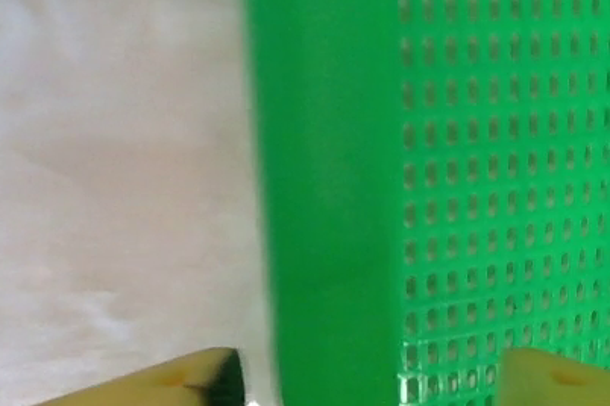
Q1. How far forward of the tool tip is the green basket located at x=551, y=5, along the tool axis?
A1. 110 millimeters along the approach axis.

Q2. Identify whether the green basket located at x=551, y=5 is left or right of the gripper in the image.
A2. I'd say right.

